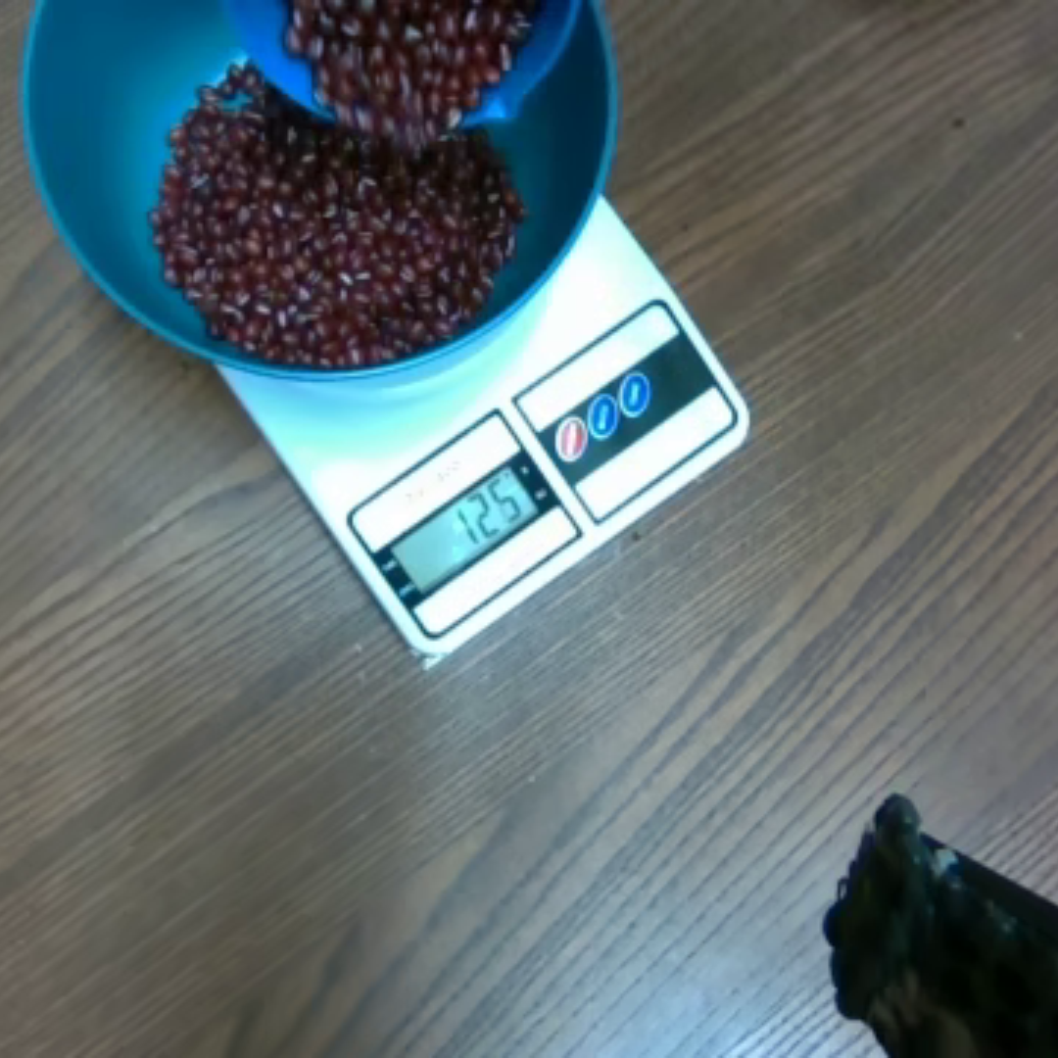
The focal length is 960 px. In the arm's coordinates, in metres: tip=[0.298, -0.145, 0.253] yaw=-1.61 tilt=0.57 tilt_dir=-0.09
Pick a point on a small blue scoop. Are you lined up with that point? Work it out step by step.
Small blue scoop: at (283, 74)
Going straight down, the gripper lands at: (381, 701)
Offset right in the picture ≈ -0.028 m
Offset up in the picture ≈ 0.161 m
Picture right, in the arm's axes = (cos(yaw), sin(yaw)) = (cos(-1.61), sin(-1.61)) = (-0.039, -0.999)
Picture up, in the arm's axes = (-sin(yaw), cos(yaw)) = (0.999, -0.039)
Move = offset right × picture right + offset up × picture up = -0.028 × (-0.039, -0.999) + 0.161 × (0.999, -0.039) = (0.162, 0.022) m
New position = tip + move = (0.298, -0.145) + (0.162, 0.022) = (0.460, -0.123) m
Length of the move = √(0.162² + 0.022²) = 0.163 m
Lined up (within 0.02 m)? 0.163 ≥ 0.02, so no
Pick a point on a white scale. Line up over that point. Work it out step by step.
White scale: at (480, 465)
Going straight down, the gripper lands at: (381, 701)
Offset right in the picture ≈ 0.034 m
Offset up in the picture ≈ 0.085 m
Picture right, in the arm's axes = (cos(yaw), sin(yaw)) = (cos(-1.61), sin(-1.61)) = (-0.039, -0.999)
Picture up, in the arm's axes = (-sin(yaw), cos(yaw)) = (0.999, -0.039)
Move = offset right × picture right + offset up × picture up = 0.034 × (-0.039, -0.999) + 0.085 × (0.999, -0.039) = (0.084, -0.037) m
New position = tip + move = (0.298, -0.145) + (0.084, -0.037) = (0.382, -0.182) m
Length of the move = √(0.084² + (-0.037)²) = 0.092 m
Lined up before moving (within 0.02 m)? 0.092 ≥ 0.02, so no
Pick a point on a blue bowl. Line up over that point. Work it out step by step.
Blue bowl: at (121, 54)
Going straight down, the gripper lands at: (381, 701)
Offset right in the picture ≈ -0.087 m
Offset up in the picture ≈ 0.207 m
Picture right, in the arm's axes = (cos(yaw), sin(yaw)) = (cos(-1.61), sin(-1.61)) = (-0.039, -0.999)
Picture up, in the arm's axes = (-sin(yaw), cos(yaw)) = (0.999, -0.039)
Move = offset right × picture right + offset up × picture up = -0.087 × (-0.039, -0.999) + 0.207 × (0.999, -0.039) = (0.210, 0.079) m
New position = tip + move = (0.298, -0.145) + (0.210, 0.079) = (0.508, -0.066) m
Length of the move = √(0.210² + 0.079²) = 0.224 m
Lined up before moving (within 0.02 m)? 0.224 ≥ 0.02, so no
